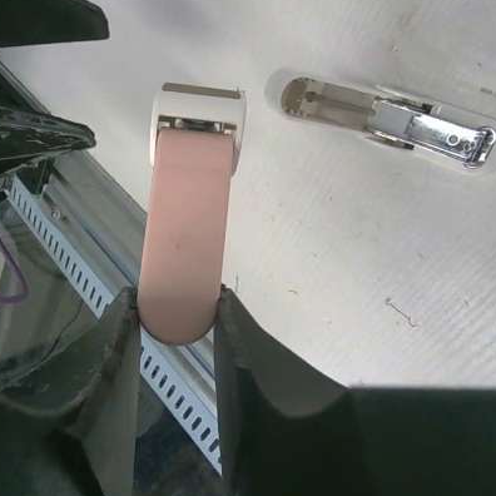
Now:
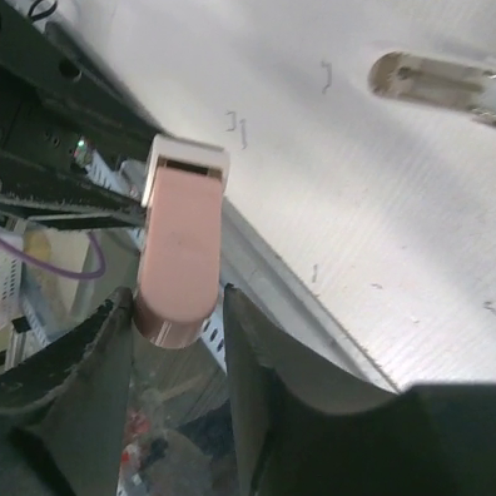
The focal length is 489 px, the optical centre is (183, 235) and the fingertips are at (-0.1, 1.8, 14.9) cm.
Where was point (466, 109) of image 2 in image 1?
[362, 129]
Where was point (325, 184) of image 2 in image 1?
[243, 200]
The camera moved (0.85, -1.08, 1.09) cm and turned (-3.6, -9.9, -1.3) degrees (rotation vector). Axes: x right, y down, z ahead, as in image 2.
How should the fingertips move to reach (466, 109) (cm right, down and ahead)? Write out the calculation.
Match in image 1: (362, 129)
Lens distortion: small
Without the rotation = (362, 129) rotated by (3.6, 9.9, 1.3) degrees = (473, 91)
Disparity in y = 91 - 109 = -18 px
Pixels from centre = 91 - 235 = -144 px
Depth = (focal length × move down - pixels from centre × move ahead) / disparity = (489 × (-1.08) - (-144) × 1.09) / (-18) = (-528.12 - (-156.96)) / (-18) = -371.16 / (-18) = 20.6 cm
Right of the camera ≈ 12.1 cm
Down from the camera ≈ -5.4 cm
From the fingertips = (right, down, depth) - fingertips = (12.1, -5.4, 20.6) - (-0.1, 1.8, 14.9) = (12.2, -7.2, 5.7) cm
Would the fingertips close on that exact spot? no
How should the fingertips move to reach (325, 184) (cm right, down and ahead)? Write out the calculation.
Match in image 1: (243, 200)
Lens distortion: small
Without the rotation = (243, 200) rotated by (3.6, 9.9, 1.3) degrees = (333, 169)
Disparity in y = 169 - 184 = -15 px
Pixels from centre = 169 - 235 = -66 px
Depth = (focal length × move down - pixels from centre × move ahead) / disparity = (489 × (-1.08) - (-66) × 1.09) / (-15) = (-528.12 - (-71.94)) / (-15) = -456.18 / (-15) = 30.4 cm
Right of the camera = (x - centre x) × depth / focal length = (325 - 183) × 30.4 / 489 = 8.8 cm
Down from the camera = (y - centre y) × depth / focal length = (184 - 235) × 30.4 / 489 = -3.2 cm
From the fingertips = (right, down, depth) - fingertips = (8.8, -3.2, 30.4) - (-0.1, 1.8, 14.9) = (8.9, -5.0, 15.5) cm
Would the fingertips close on that exact spot? no
